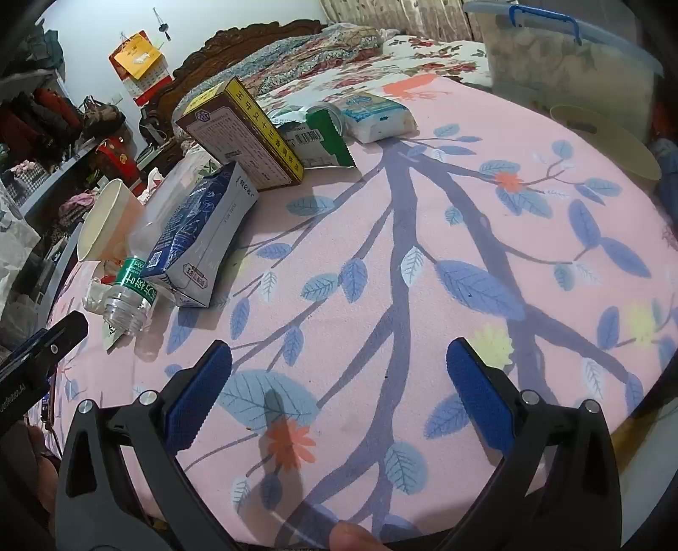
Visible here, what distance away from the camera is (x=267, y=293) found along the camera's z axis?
171 mm

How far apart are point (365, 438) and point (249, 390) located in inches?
2.78

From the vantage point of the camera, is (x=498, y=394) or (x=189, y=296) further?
(x=189, y=296)

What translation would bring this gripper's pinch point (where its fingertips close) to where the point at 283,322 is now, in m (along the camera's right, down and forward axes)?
(-0.035, -0.006, 0.025)

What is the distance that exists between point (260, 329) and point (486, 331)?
5.15 inches

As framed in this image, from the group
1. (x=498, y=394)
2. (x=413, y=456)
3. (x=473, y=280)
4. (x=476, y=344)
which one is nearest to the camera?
(x=498, y=394)

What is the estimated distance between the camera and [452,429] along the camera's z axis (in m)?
0.094

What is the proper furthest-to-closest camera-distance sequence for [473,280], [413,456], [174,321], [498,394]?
[174,321] → [473,280] → [413,456] → [498,394]

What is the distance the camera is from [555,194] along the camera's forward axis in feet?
0.484

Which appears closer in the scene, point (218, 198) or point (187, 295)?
point (187, 295)

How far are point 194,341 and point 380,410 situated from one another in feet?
0.450

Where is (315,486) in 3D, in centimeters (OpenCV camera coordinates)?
(-1.1, 10.3, 9.3)

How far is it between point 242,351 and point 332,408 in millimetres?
69

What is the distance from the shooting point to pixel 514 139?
0.202 meters

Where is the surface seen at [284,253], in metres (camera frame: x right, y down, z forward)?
(-0.040, -0.014, 0.189)

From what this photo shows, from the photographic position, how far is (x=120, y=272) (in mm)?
166

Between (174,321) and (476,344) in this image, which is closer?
(476,344)

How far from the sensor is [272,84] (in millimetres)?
1129

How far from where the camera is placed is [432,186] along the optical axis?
0.619ft

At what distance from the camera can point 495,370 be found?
78 mm

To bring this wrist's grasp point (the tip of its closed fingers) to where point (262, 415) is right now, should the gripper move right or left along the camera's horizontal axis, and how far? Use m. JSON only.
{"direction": "left", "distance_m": 0.043}

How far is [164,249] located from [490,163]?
0.270 m

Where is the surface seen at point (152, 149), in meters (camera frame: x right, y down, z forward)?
(-1.447, -0.955, 1.472)

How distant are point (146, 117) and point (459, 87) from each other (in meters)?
2.360

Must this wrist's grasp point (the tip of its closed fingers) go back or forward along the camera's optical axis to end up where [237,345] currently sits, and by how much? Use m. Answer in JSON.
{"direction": "forward", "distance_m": 0.024}

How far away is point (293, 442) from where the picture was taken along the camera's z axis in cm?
11.0

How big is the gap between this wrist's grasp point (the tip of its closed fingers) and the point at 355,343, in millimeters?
9
